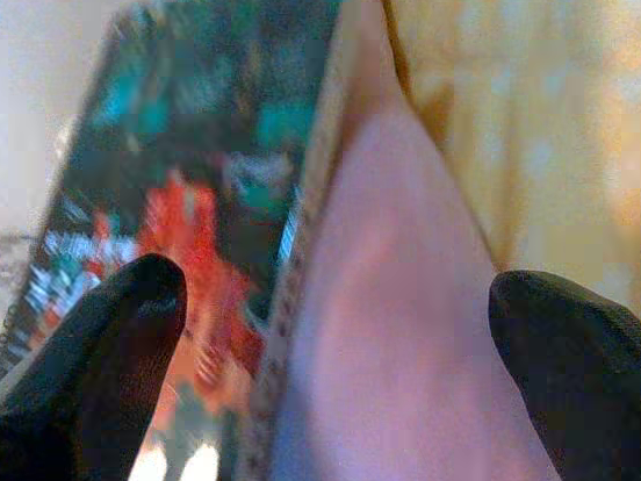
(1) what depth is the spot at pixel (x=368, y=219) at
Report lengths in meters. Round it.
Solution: about 0.13 meters
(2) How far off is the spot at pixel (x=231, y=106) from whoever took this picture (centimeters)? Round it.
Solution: about 16 centimeters
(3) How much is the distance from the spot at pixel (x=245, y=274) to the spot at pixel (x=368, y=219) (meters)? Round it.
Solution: about 0.04 meters
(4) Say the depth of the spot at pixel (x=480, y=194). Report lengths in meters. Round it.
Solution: about 0.14 meters
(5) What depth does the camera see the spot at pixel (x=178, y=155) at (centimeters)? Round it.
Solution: about 16 centimeters
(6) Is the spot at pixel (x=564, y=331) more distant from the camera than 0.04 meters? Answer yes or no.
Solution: yes
